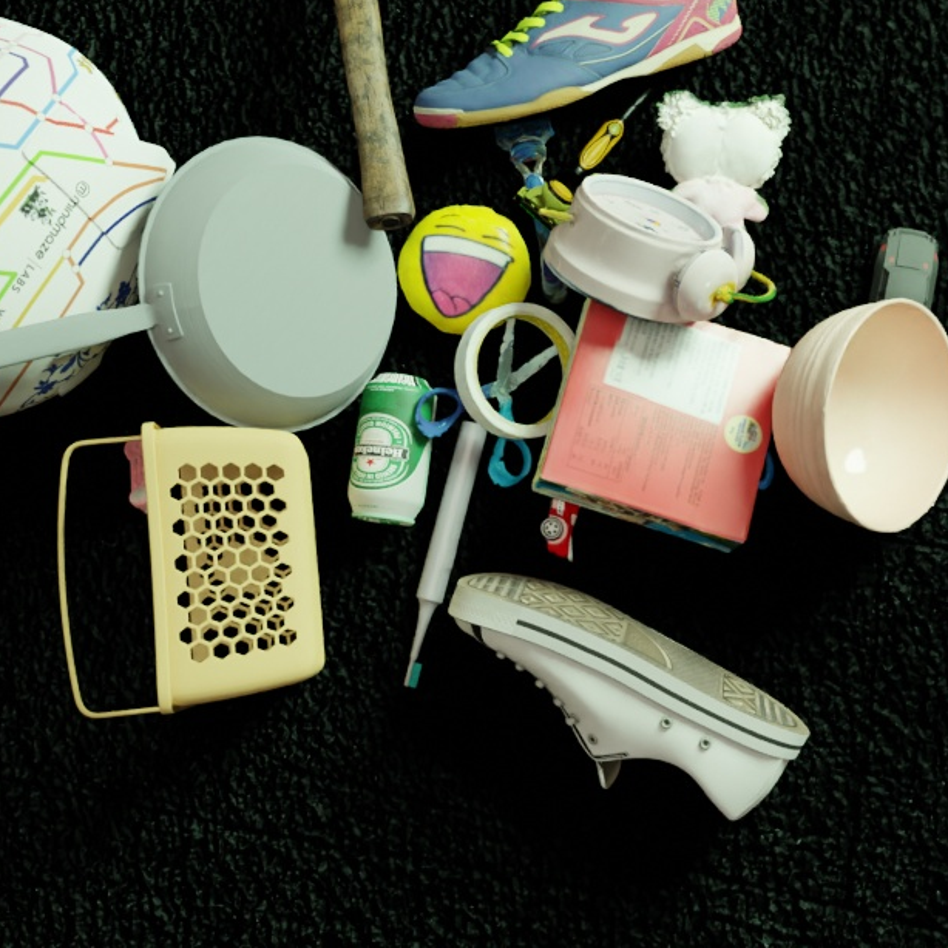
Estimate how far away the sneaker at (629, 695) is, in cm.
93.3
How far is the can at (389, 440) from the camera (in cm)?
98.5
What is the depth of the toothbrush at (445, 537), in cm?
98.7
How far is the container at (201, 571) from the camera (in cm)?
94.5
